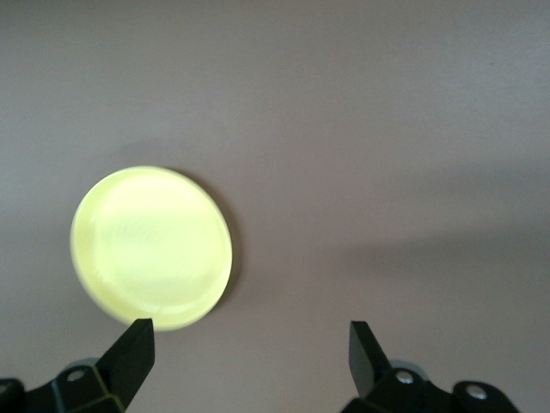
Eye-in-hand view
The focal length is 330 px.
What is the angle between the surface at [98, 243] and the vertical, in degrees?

~75 degrees

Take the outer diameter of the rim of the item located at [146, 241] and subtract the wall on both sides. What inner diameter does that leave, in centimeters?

~18 cm

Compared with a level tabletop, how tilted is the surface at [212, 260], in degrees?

~5 degrees

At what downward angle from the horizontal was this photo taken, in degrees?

~78 degrees

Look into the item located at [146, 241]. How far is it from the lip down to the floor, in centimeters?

~1 cm

